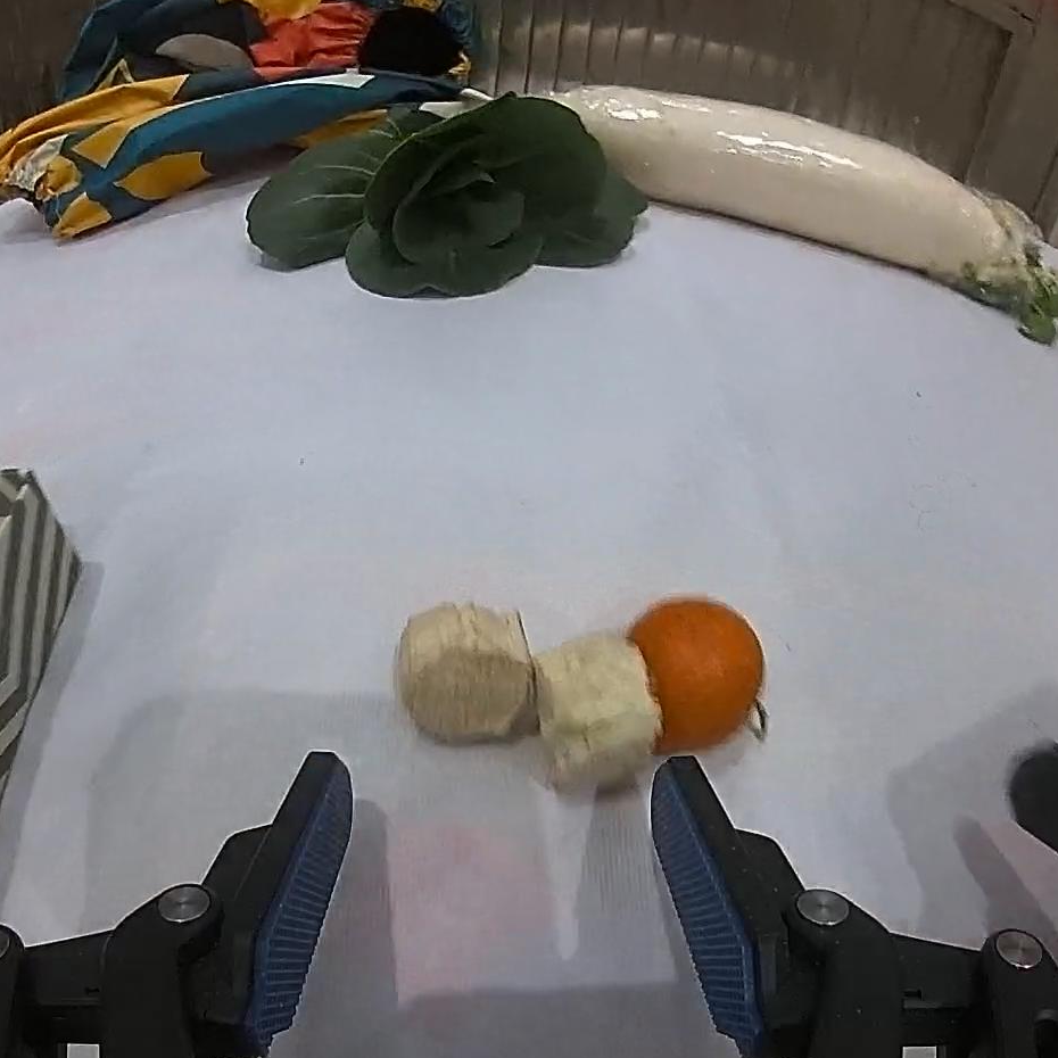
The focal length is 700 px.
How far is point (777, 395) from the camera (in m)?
0.227
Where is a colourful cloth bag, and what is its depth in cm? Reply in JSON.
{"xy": [246, 91], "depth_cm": 28.0}
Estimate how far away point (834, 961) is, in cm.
6.6
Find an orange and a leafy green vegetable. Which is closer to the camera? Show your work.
Orange: pixel (701, 674), depth ≈ 12.6 cm
Leafy green vegetable: pixel (473, 193), depth ≈ 26.1 cm
Depths: 12.6 < 26.1
Answer: orange
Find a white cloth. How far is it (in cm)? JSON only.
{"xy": [394, 432], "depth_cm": 20.1}
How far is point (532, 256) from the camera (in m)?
0.265
